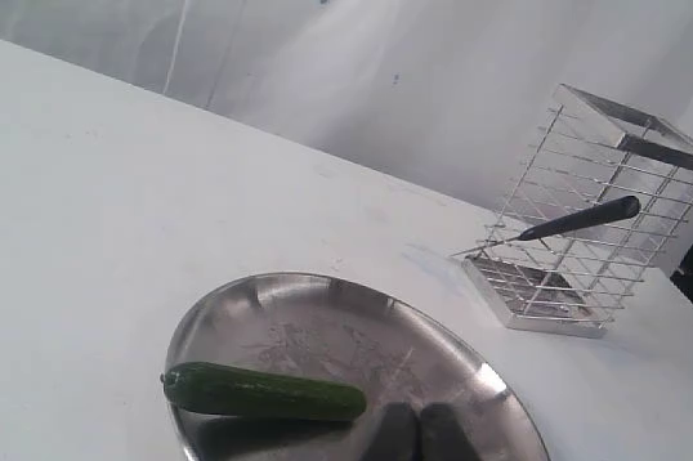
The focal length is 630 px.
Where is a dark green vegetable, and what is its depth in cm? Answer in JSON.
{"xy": [264, 393], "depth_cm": 34.0}
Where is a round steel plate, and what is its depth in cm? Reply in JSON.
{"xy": [509, 426], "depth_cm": 44.2}
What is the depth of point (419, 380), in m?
0.45
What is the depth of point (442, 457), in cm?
9.3
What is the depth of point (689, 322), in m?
0.93
